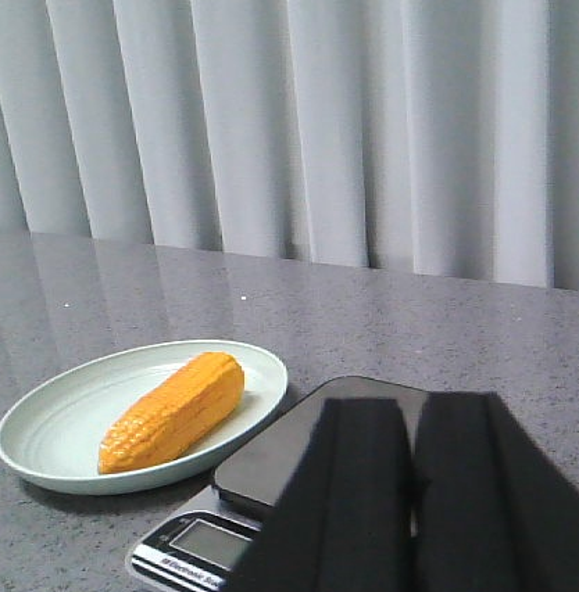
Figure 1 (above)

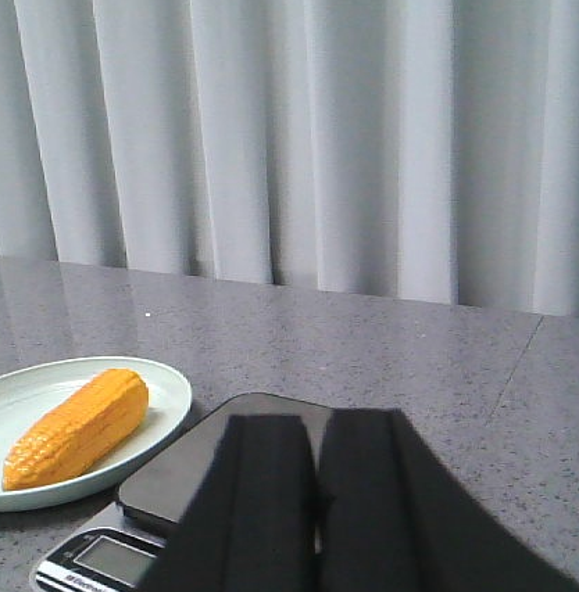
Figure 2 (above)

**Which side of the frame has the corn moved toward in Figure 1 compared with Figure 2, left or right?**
Right

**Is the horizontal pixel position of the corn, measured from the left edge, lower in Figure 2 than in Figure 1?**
Yes

